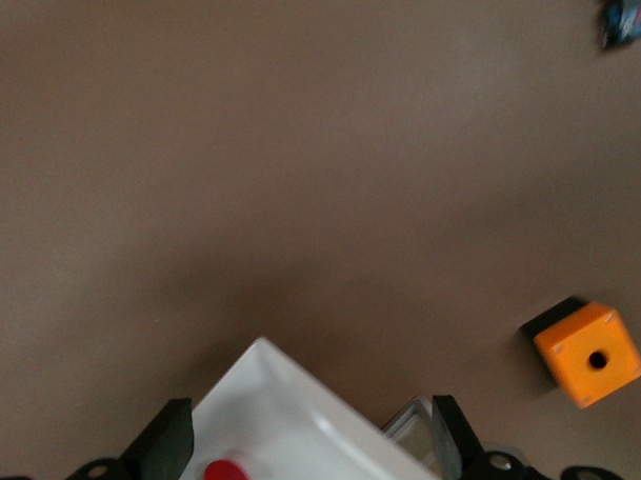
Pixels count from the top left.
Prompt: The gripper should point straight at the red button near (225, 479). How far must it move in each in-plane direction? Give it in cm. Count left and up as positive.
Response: [+7.0, -11.7]

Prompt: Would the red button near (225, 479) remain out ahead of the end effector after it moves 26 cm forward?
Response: nope

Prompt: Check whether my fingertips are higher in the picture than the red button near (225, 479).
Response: yep

